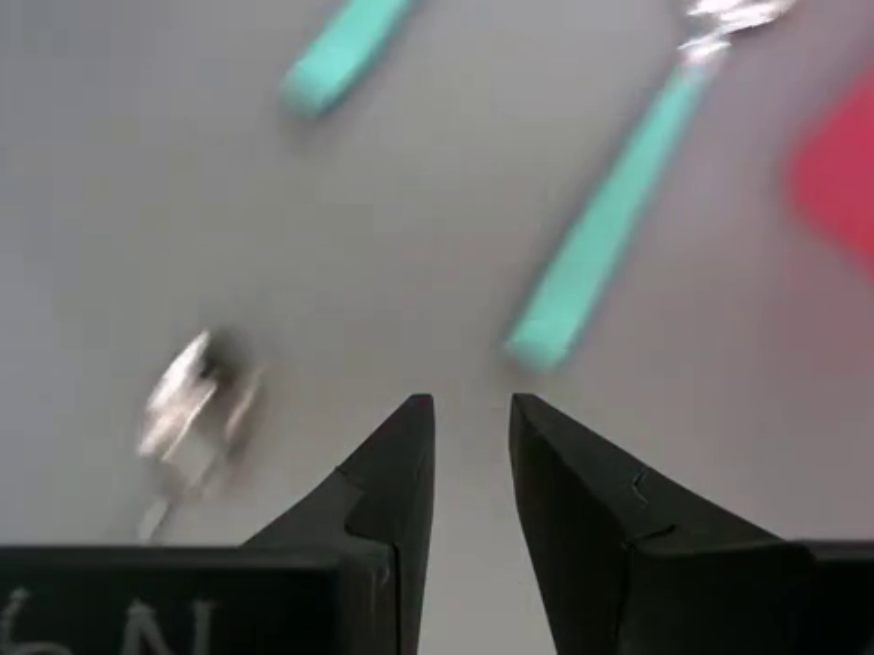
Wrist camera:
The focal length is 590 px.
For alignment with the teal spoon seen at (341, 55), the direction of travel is left.
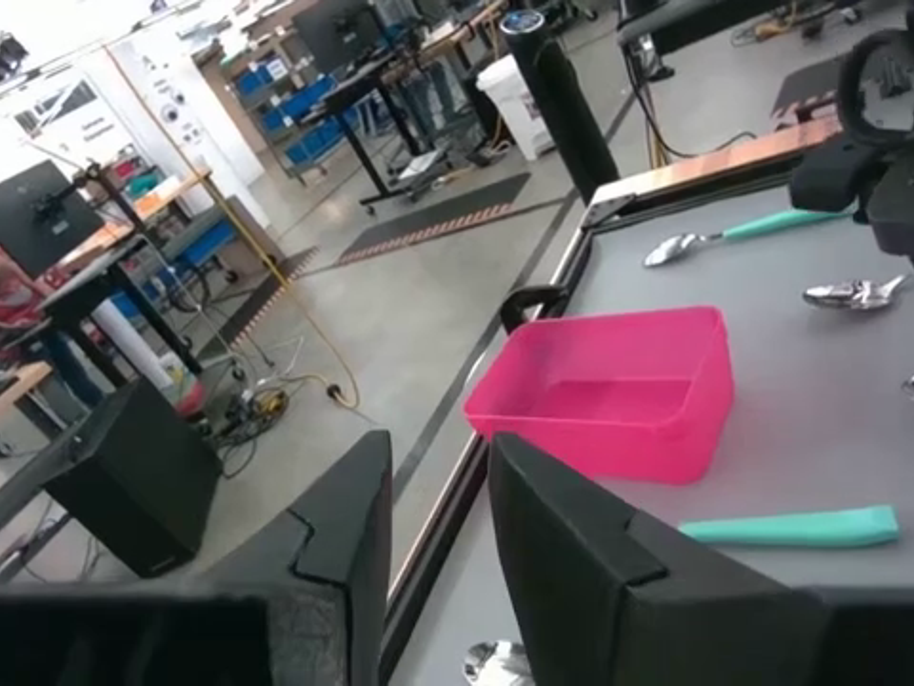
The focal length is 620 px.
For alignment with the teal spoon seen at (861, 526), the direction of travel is right.
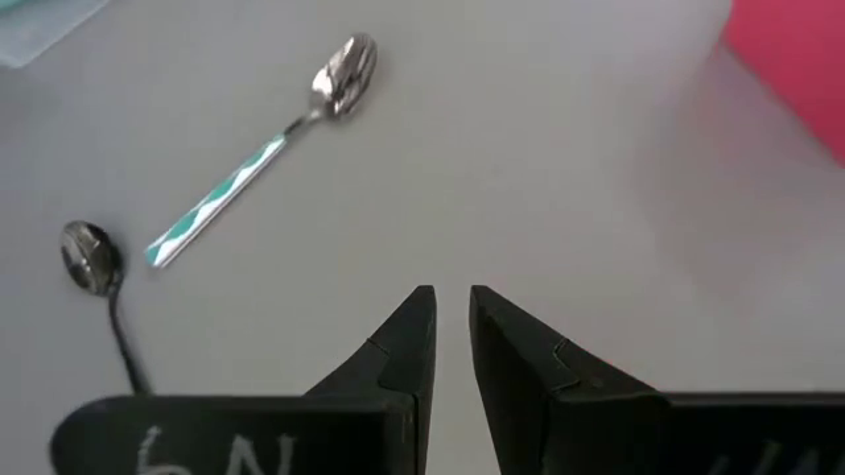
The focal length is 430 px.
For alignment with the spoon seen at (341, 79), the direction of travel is left.
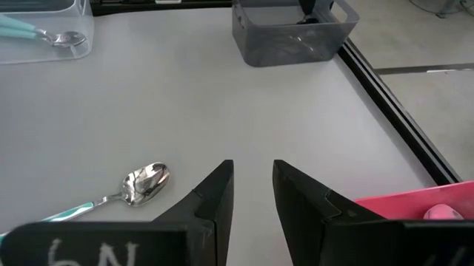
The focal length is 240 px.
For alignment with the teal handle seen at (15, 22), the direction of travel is left.
